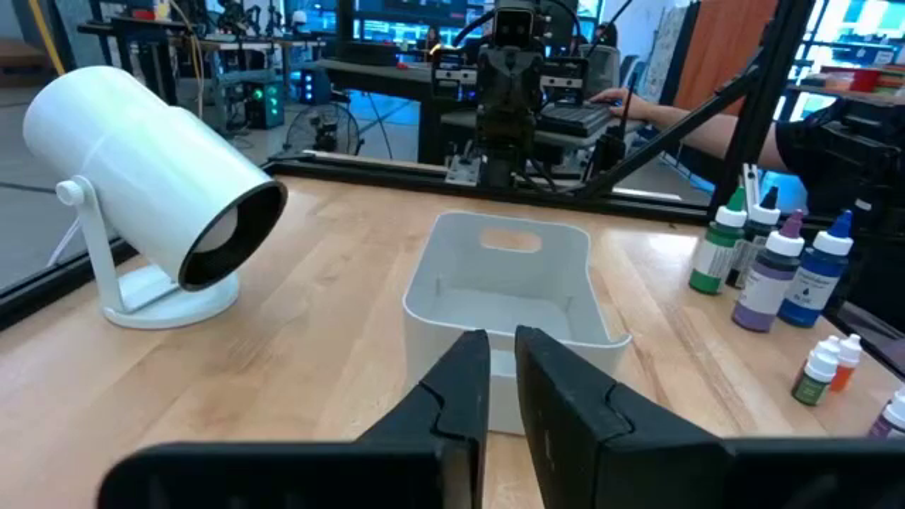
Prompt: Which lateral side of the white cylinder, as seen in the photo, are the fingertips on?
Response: right

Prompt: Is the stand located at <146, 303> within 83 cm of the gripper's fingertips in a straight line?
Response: yes

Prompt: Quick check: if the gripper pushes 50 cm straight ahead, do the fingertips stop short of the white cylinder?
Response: no

